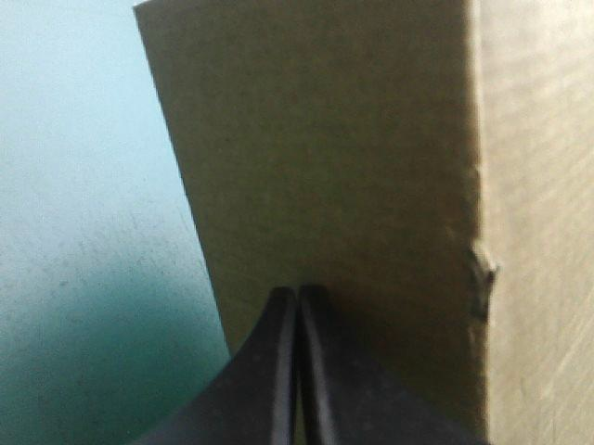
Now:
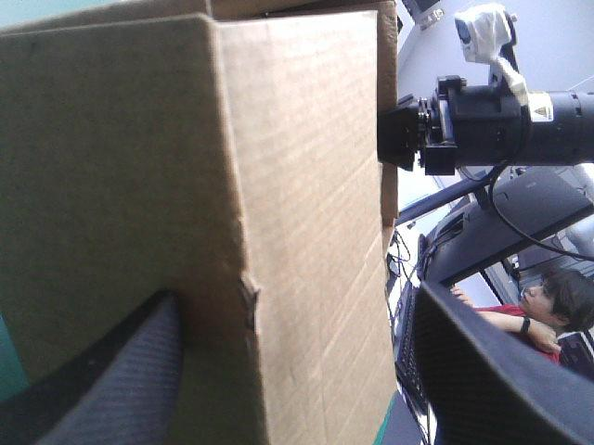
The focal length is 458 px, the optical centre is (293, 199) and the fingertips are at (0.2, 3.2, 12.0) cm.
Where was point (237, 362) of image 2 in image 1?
[440, 368]
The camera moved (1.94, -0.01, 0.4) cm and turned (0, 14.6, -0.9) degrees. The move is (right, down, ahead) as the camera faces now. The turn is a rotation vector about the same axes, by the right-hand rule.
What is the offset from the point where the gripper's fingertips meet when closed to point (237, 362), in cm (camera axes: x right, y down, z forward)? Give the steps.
In image 1: (440, 368)
Lens distortion: small
With the camera's turn undone = (440, 368) rotated by (0, -14.6, 0.9) degrees = (316, 362)
Disparity in x = 316 - 237 = 79 px
Pixels from centre = 316 - 293 = 23 px
Depth = (focal length · move right - pixels from centre · move ahead) / disparity = (458 · 1.94 - 23 · 0.4) / 79 = (888.52 - 9.2) / 79 = 879.32 / 79 = 11.1 cm
Right of the camera = (x - centre x) · depth / focal length = (237 - 293) · 11.1 / 458 = -1.4 cm
Down from the camera = (y - centre y) · depth / focal length = (362 - 199) · 11.1 / 458 = 4.0 cm
From the fingertips = (right, down, depth) - fingertips = (-1.4, 4.0, 11.1) - (0.2, 3.2, 12.0) = (-1.6, 0.8, -0.9) cm
Between the fingers? yes
